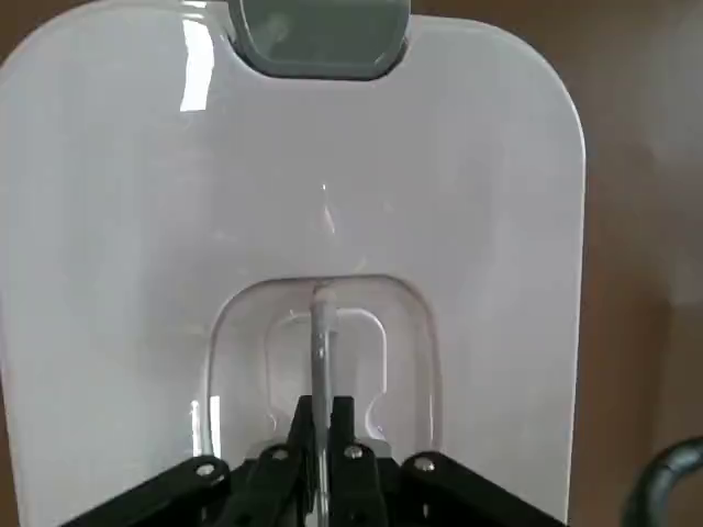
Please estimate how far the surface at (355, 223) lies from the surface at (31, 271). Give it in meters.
About 0.11m.
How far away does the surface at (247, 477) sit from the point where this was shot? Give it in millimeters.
It's roughly 100mm from the lens.
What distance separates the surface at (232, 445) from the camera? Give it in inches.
It's roughly 7in from the lens.
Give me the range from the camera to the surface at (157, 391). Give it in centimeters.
15cm.
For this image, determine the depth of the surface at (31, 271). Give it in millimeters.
Roughly 141mm.
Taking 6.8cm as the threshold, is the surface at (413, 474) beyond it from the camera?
Yep
